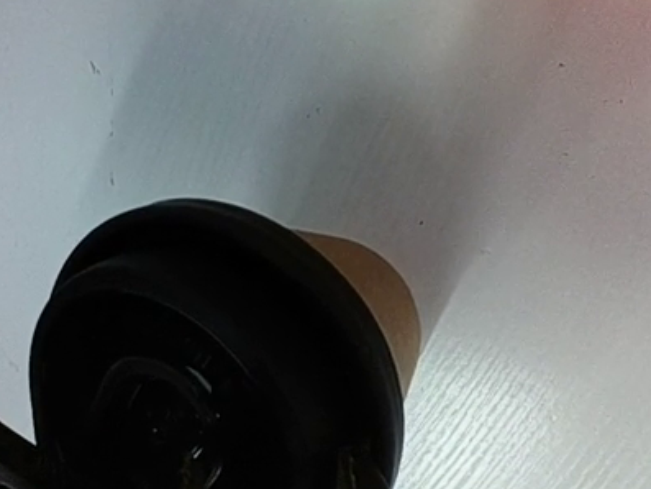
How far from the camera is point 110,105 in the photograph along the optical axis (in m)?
0.229

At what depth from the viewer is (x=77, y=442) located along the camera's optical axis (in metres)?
0.108

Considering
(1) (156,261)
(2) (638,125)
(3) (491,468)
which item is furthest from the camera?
(3) (491,468)

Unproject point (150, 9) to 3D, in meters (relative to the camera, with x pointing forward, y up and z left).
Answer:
(0.218, 0.100, 0.074)

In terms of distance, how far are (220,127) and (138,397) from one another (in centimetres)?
13.1

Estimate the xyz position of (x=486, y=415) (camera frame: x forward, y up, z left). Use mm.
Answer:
(183, -59, -55)

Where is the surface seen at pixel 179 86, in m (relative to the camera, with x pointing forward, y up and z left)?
(0.215, 0.064, 0.058)

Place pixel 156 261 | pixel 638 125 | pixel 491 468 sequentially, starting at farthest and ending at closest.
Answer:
1. pixel 491 468
2. pixel 638 125
3. pixel 156 261

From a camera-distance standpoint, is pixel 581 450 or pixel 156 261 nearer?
pixel 156 261

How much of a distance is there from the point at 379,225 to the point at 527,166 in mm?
53

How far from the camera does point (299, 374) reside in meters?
0.091

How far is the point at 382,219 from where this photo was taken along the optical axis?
191 mm

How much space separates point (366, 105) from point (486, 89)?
1.63 inches

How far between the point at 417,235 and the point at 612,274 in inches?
2.61

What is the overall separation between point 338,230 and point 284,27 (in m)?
0.078

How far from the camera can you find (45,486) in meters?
0.098

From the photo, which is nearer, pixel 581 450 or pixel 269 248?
pixel 269 248

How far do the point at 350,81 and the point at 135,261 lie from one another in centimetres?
11.9

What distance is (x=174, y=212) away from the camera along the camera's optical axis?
10.3 centimetres

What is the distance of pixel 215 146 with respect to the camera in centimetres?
21.1

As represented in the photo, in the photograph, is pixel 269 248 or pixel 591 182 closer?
pixel 269 248

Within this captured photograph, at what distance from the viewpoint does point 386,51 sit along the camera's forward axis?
18.5 centimetres

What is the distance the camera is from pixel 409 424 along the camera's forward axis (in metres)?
0.193
